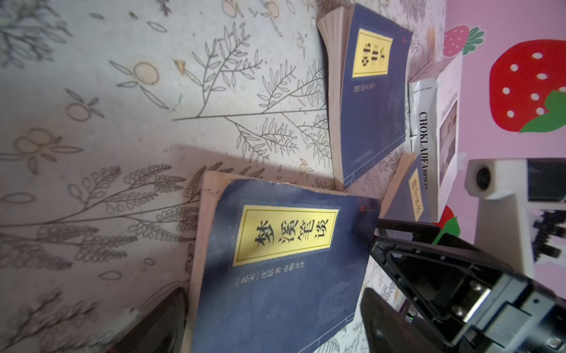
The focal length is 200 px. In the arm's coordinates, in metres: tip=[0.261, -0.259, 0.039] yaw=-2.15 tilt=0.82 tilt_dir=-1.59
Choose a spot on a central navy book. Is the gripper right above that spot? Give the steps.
Central navy book: at (276, 275)
Going straight down, the gripper lands at: (248, 282)
Gap right in the picture ≈ 0.020 m
Gap up in the picture ≈ -0.004 m
Picture right, in the arm's axes = (cos(yaw), sin(yaw)) = (cos(-2.15), sin(-2.15)) = (-0.547, -0.837)
Picture up, in the arm's axes = (-sin(yaw), cos(yaw)) = (0.837, -0.547)
Move = gap right × picture right + gap up × picture up = 0.020 × (-0.547, -0.837) + (-0.004) × (0.837, -0.547) = (-0.014, -0.015) m
Target = tip + move = (0.261, -0.259) + (-0.014, -0.015) = (0.247, -0.274) m
Length of the move = √((-0.014)² + (-0.015)²) = 0.021 m
Lined up (within 0.02 m)? 0.021 ≥ 0.02, so no
